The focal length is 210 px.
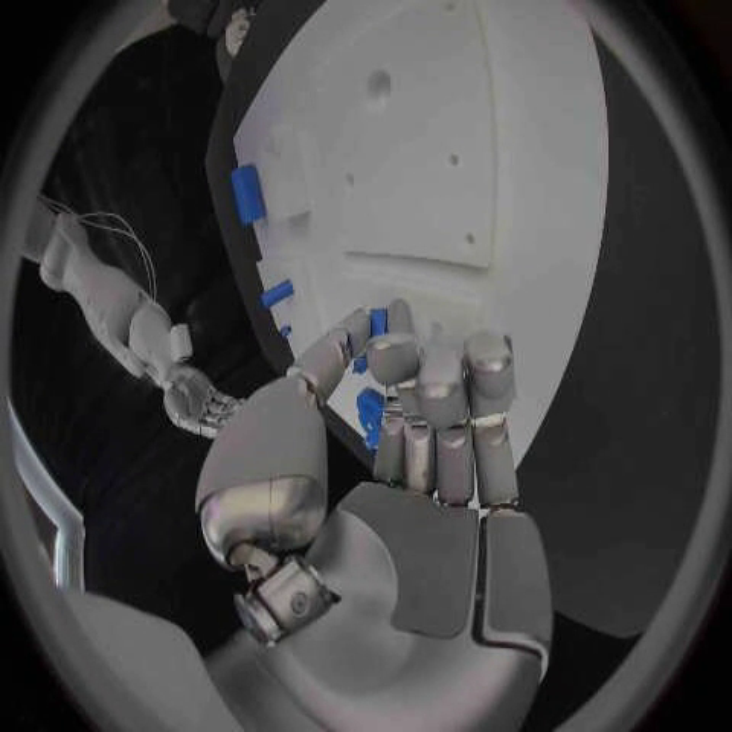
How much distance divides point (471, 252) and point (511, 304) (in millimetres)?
30

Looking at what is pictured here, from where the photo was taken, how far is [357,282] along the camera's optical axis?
0.158 meters

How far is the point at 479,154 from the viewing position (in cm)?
6.5

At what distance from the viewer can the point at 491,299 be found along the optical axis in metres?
0.098

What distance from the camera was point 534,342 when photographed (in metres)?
0.089

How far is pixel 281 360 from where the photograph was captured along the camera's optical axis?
51.4 cm

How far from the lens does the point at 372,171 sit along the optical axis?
10.3cm

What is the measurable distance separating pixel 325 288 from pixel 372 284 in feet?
0.233

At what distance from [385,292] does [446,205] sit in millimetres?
64

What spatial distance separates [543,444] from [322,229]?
21.8 centimetres

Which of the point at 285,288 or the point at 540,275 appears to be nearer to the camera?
the point at 540,275

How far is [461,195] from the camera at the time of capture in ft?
0.260

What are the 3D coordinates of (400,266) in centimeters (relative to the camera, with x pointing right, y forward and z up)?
(2.0, 13.0, 5.2)

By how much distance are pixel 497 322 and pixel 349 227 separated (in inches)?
4.27

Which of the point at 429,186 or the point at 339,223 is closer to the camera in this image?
the point at 429,186

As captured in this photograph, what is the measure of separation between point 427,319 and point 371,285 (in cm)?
4.8

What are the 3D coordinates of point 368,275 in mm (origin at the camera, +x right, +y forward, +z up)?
(-1, 149, 54)

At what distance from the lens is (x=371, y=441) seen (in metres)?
0.229

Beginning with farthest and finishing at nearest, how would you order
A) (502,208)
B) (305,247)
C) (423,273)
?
1. (305,247)
2. (423,273)
3. (502,208)

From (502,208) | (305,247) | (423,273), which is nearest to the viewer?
(502,208)

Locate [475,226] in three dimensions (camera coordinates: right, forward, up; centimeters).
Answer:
(4.9, 8.2, 5.2)

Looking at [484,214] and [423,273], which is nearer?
[484,214]

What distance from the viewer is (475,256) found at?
0.089 metres
